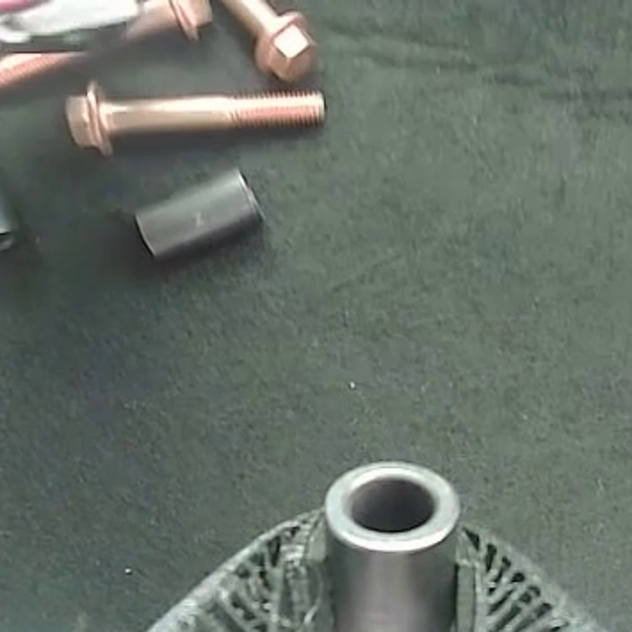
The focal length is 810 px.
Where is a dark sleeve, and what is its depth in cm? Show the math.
Location: (392, 572)
Endpoints: (326, 588), (456, 588)
Span in the image = 456 - 326 = 130 px
Real span ≈ 2.0 cm
Distance = focal length * real span / span in the image = 810 * 2.0 / 130 = 12.5 cm
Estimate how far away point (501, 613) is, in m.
0.107
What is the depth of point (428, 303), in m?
0.263
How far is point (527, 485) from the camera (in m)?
0.264
